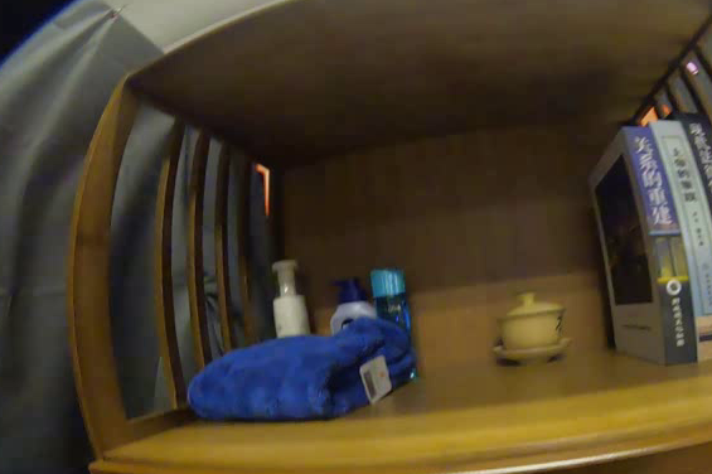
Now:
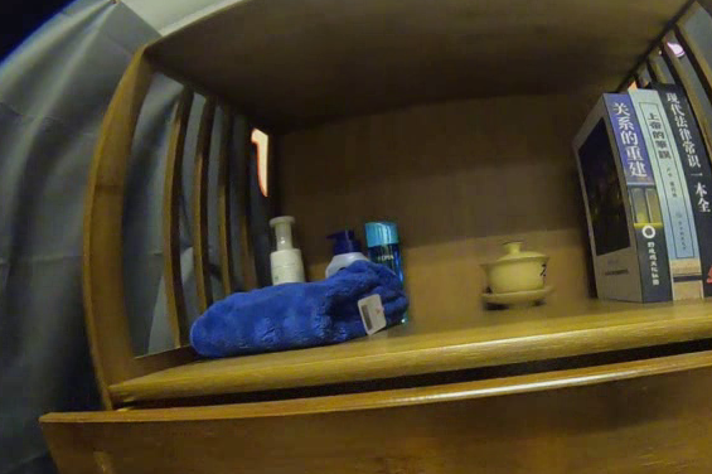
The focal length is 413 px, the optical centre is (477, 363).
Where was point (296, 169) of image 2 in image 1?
[299, 208]
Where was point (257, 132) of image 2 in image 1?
[258, 168]
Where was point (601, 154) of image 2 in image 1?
[621, 195]
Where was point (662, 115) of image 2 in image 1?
[686, 150]
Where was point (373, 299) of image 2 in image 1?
[377, 362]
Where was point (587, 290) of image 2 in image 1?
[605, 341]
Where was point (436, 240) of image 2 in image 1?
[446, 285]
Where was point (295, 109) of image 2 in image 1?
[296, 141]
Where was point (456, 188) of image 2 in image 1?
[467, 229]
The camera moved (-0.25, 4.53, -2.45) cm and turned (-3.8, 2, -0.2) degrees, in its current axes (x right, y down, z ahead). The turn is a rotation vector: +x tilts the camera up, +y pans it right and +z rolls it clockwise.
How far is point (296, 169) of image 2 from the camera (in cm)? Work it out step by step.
Same point in image 1: (299, 208)
Lens distortion: too large to triangulate
Estimated depth ≈ 56.5 cm
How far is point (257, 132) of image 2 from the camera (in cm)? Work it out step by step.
Same point in image 1: (258, 168)
Lens distortion: too large to triangulate
Estimated depth ≈ 48.9 cm
